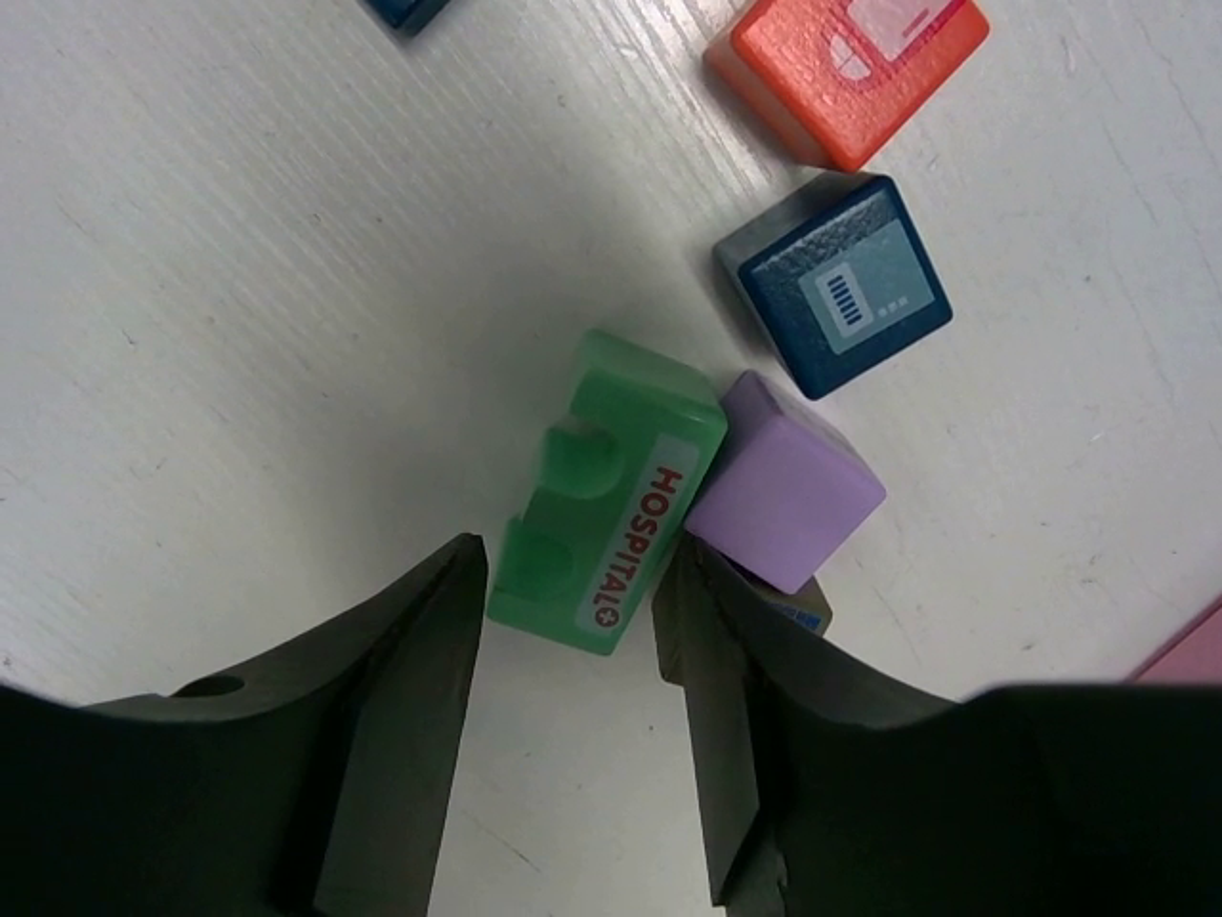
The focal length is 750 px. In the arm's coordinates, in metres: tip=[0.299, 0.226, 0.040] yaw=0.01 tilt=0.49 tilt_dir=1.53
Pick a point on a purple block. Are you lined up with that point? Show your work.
Purple block: pixel (783, 484)
Spot straight below the gripper: (580, 550)
Gap right in the image ~ 0.039 m
Gap up in the image ~ 0.015 m
Image right, in the arm's axes = (cos(yaw), sin(yaw)) = (cos(0.01), sin(0.01)) = (1.000, 0.010)
Image up, in the arm's axes = (-sin(yaw), cos(yaw)) = (-0.010, 1.000)
Move = gap right * image right + gap up * image up = 0.039 * (1.000, 0.010) + 0.015 * (-0.010, 1.000) = (0.039, 0.015) m
New position = tip + move = (0.299, 0.226) + (0.039, 0.015) = (0.338, 0.241) m
Length of the move = sqrt(0.039**2 + 0.015**2) = 0.042 m
Lined up (within 0.02 m)? 0.042 >= 0.02, so no
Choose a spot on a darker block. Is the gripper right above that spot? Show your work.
Darker block: pixel (818, 608)
Spot straight below the gripper: (580, 550)
Gap right in the image ~ 0.050 m
Gap up in the image ~ -0.015 m
Image right, in the arm's axes = (cos(yaw), sin(yaw)) = (cos(0.01), sin(0.01)) = (1.000, 0.010)
Image up, in the arm's axes = (-sin(yaw), cos(yaw)) = (-0.010, 1.000)
Move = gap right * image right + gap up * image up = 0.050 * (1.000, 0.010) + (-0.015) * (-0.010, 1.000) = (0.050, -0.014) m
New position = tip + move = (0.299, 0.226) + (0.050, -0.014) = (0.349, 0.212) m
Length of the move = sqrt(0.050**2 + (-0.014)**2) = 0.052 m
Lined up (within 0.02 m)? 0.052 >= 0.02, so no
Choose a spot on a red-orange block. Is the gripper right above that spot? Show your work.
Red-orange block: pixel (850, 67)
Spot straight below the gripper: (580, 550)
Gap right in the image ~ 0.043 m
Gap up in the image ~ 0.087 m
Image right, in the arm's axes = (cos(yaw), sin(yaw)) = (cos(0.01), sin(0.01)) = (1.000, 0.010)
Image up, in the arm's axes = (-sin(yaw), cos(yaw)) = (-0.010, 1.000)
Move = gap right * image right + gap up * image up = 0.043 * (1.000, 0.010) + 0.087 * (-0.010, 1.000) = (0.042, 0.087) m
New position = tip + move = (0.299, 0.226) + (0.042, 0.087) = (0.341, 0.313) m
Length of the move = sqrt(0.042**2 + 0.087**2) = 0.097 m
Lined up (within 0.02 m)? 0.097 >= 0.02, so no
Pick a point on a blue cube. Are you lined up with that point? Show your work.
Blue cube: pixel (833, 283)
Spot straight below the gripper: (580, 550)
Gap right in the image ~ 0.044 m
Gap up in the image ~ 0.054 m
Image right, in the arm's axes = (cos(yaw), sin(yaw)) = (cos(0.01), sin(0.01)) = (1.000, 0.010)
Image up, in the arm's axes = (-sin(yaw), cos(yaw)) = (-0.010, 1.000)
Move = gap right * image right + gap up * image up = 0.044 * (1.000, 0.010) + 0.054 * (-0.010, 1.000) = (0.043, 0.054) m
New position = tip + move = (0.299, 0.226) + (0.043, 0.054) = (0.342, 0.280) m
Length of the move = sqrt(0.043**2 + 0.054**2) = 0.069 m
Lined up (within 0.02 m)? 0.069 >= 0.02, so no
